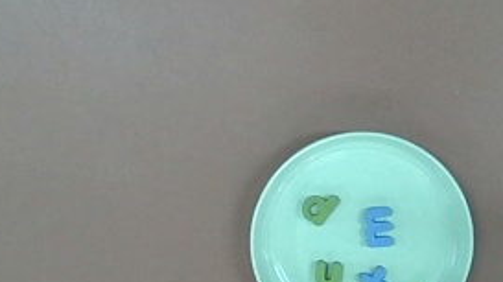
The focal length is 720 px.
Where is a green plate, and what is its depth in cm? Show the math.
Location: (417, 190)
Edge pixels: (251, 234), (472, 250)
Apparent span = √((472 − 251)² + (250 − 234)²) = 222 px
Actual span ≈ 19.9 cm
Distance from the camera = focal length × actual span / apparent span = 720 × 19.9 / 222 = 64.5 cm
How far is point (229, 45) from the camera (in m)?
0.65
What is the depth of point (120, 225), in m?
0.67
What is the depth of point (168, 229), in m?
0.67
